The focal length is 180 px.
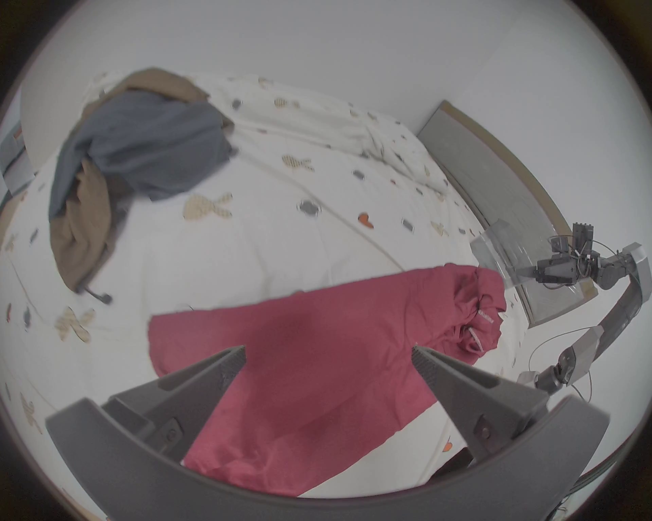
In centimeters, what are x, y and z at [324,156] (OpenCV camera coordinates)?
(-0.5, -29.6, 45.2)

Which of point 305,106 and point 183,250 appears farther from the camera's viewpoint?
point 305,106

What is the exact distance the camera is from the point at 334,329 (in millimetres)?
201

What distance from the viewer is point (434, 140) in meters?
0.996

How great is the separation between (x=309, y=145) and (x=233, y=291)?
1.522ft

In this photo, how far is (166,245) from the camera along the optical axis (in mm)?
186

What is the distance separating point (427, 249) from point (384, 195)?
0.185 metres

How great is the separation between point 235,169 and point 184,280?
242 mm

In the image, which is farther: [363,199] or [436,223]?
[436,223]

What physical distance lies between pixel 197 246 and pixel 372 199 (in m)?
0.381

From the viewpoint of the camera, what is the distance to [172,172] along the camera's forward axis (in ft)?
0.650

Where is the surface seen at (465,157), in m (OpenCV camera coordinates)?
(0.865, -0.647, 0.819)

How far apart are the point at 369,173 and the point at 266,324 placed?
49.7 centimetres

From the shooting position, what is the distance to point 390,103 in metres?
0.841

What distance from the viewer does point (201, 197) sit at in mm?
243

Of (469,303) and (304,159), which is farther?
(304,159)

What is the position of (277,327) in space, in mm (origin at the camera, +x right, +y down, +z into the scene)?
(-52, 71, 181)

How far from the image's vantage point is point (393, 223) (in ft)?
1.316

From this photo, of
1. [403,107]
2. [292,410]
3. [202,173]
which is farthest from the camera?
[403,107]

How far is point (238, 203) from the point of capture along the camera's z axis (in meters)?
0.266

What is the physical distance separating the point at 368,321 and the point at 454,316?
0.532 feet

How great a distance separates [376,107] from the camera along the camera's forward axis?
84.3cm

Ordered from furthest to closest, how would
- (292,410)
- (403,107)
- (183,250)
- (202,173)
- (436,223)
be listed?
1. (403,107)
2. (436,223)
3. (202,173)
4. (183,250)
5. (292,410)
